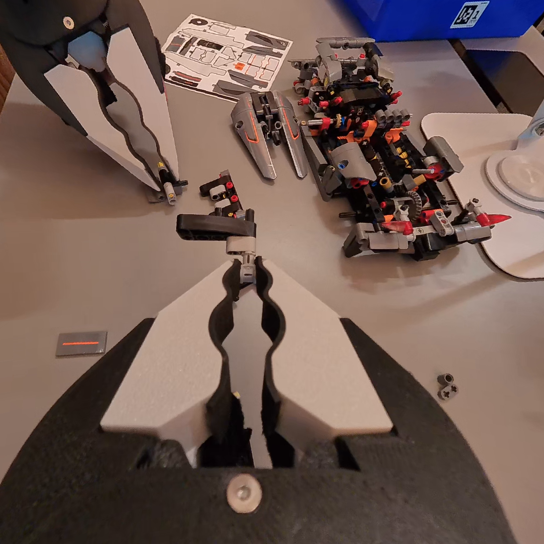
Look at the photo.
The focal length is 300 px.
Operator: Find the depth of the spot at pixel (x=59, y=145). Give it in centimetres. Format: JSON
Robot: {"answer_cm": 28.1}
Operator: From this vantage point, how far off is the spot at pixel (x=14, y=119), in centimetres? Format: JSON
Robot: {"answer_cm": 28.8}
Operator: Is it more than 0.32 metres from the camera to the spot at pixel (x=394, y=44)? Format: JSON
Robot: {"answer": true}
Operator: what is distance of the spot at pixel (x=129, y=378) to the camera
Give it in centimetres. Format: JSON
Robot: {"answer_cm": 6.9}
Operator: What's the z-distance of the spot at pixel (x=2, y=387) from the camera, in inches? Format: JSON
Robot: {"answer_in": 6.9}
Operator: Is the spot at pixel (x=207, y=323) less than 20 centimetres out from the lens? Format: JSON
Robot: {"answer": true}
